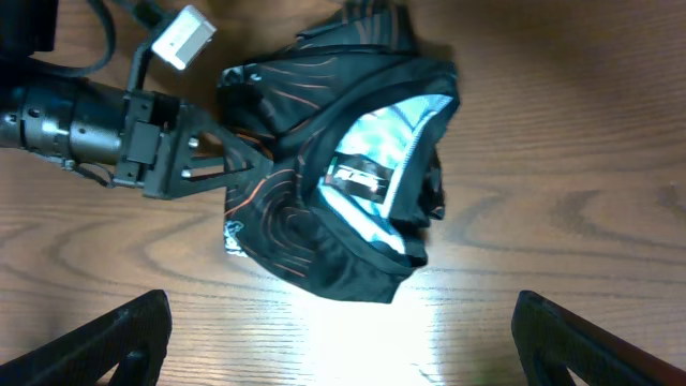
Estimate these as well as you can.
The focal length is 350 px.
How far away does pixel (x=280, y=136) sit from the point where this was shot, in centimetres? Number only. 30.4
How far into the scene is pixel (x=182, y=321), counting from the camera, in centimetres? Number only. 37.7
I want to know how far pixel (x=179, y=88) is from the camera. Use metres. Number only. 0.353
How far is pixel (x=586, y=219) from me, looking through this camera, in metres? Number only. 0.299
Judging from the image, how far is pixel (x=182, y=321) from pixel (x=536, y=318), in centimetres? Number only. 38.3
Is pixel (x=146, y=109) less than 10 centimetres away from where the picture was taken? No.
